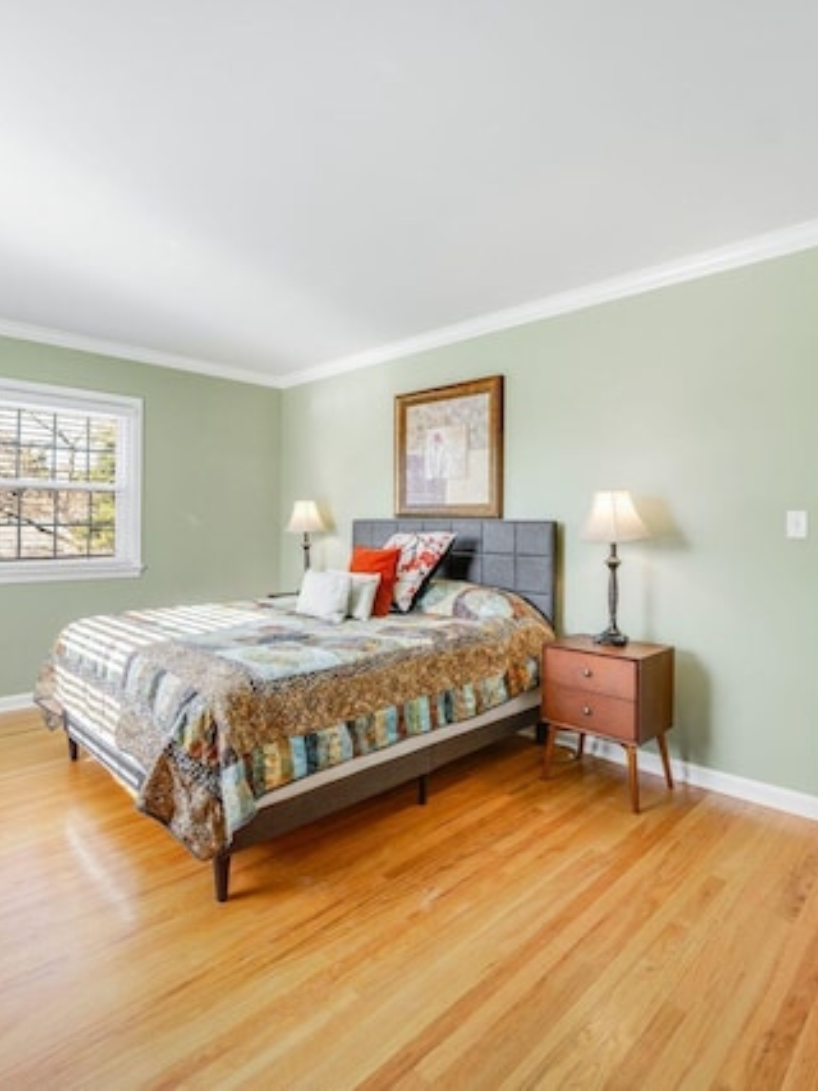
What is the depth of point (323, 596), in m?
3.352
